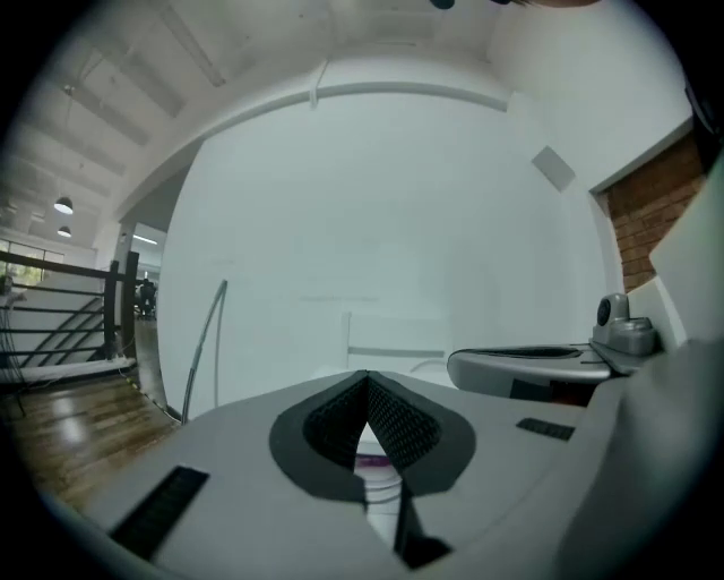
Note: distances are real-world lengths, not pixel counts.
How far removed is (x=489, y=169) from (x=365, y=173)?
557 mm

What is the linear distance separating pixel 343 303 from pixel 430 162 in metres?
0.675

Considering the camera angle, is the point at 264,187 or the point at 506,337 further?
the point at 264,187

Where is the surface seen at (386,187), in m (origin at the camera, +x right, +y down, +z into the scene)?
(0.090, -0.389, 0.601)

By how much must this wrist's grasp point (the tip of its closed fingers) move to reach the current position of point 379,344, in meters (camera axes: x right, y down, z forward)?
(0.044, 0.127, 0.414)

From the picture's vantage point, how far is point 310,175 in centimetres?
64.4

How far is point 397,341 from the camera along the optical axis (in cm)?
51.8

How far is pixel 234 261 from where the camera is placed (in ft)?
2.110

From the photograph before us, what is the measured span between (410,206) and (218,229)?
895mm

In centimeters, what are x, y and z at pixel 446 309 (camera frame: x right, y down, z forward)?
(27.8, 7.3, 53.7)

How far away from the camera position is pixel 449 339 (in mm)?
501

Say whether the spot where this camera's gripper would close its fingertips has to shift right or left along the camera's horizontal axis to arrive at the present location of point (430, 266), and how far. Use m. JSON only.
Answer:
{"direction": "right", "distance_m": 0.221}

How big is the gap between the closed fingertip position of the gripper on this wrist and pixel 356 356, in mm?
449

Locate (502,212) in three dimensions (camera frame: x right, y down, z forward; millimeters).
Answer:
(565, -307, 544)

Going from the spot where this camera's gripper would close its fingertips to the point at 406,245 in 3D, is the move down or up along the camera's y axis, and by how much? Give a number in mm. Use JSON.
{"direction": "up", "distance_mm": 202}

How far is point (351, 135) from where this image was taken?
0.649 meters

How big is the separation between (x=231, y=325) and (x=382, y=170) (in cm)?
90.5

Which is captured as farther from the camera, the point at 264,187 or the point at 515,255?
the point at 264,187

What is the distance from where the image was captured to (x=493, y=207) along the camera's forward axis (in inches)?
21.63

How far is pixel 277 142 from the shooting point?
2.289 ft

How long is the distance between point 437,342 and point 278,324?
1.824ft

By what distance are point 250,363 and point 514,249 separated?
114.0 cm

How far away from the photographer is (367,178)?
61.3 centimetres

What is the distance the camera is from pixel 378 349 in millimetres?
522
